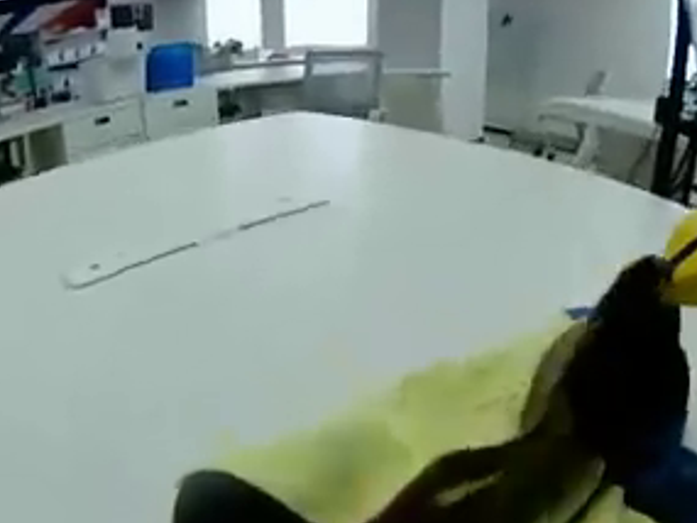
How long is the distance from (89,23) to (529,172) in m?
7.168

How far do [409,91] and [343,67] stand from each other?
129.2 cm

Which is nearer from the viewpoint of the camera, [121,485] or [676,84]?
[121,485]

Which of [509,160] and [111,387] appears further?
[509,160]

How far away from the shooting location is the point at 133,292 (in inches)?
15.83

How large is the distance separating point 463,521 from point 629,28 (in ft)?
17.518

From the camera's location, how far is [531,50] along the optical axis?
4877 mm

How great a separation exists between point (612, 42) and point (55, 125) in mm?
4720

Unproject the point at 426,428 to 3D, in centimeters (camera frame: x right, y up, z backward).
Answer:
(3.1, -6.5, -19.4)

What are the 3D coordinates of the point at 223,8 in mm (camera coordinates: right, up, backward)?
(-1760, 3801, -6813)

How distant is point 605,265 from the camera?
453 millimetres

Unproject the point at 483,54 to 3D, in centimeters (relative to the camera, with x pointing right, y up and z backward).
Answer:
(129.3, 206.2, -466.3)

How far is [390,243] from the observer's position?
48.1 cm

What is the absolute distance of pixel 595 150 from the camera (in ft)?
7.491

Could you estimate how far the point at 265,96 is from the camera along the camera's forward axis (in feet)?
10.779

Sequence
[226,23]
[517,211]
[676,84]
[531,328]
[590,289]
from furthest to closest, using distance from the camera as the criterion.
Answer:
[226,23]
[676,84]
[517,211]
[590,289]
[531,328]

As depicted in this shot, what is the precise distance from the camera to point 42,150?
2338 millimetres

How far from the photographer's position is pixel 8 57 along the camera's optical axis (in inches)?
189.60

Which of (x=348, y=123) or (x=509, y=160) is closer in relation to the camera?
(x=509, y=160)

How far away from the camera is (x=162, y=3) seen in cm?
672.5

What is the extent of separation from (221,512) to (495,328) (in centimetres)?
25.3

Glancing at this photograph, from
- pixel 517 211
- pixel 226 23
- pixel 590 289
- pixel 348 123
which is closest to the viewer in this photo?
pixel 590 289

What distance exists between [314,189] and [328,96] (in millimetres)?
2299
